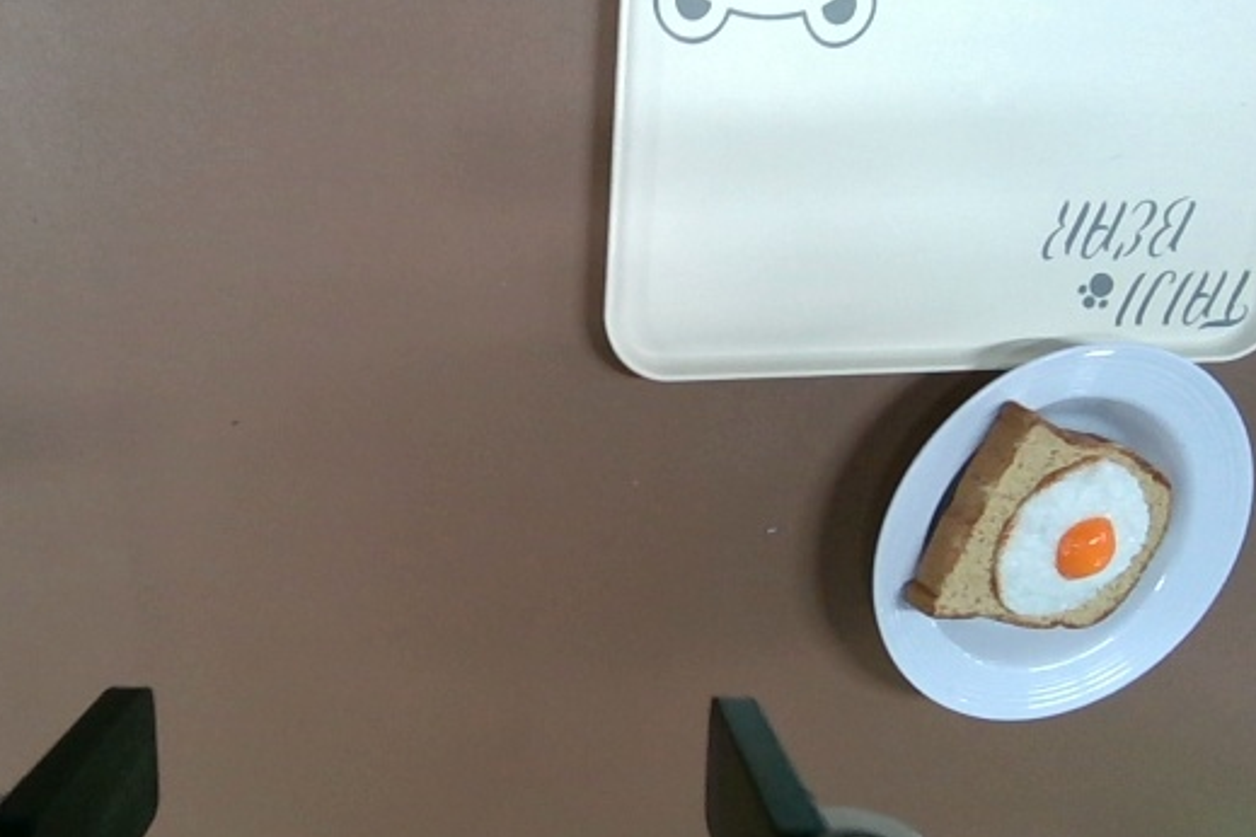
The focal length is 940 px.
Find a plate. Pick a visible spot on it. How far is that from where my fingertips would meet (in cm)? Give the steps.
Where the fingertips would meet: at (435, 744), depth ≈ 16.4 cm
Plate: at (993, 659), depth ≈ 51.7 cm
Ahead = object depth - fingertip depth = 51.7 - 16.4 = 35.3 cm
Right of the fingertips ≈ 28.7 cm
Down from the fingertips ≈ 8.7 cm
Distance = sqrt(ahead^2 + right^2 + down^2) = sqrt(35.3^2 + 28.7^2 + 8.7^2) = 46.3 cm
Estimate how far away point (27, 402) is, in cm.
41.8
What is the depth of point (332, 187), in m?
0.411
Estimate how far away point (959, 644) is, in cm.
50.9
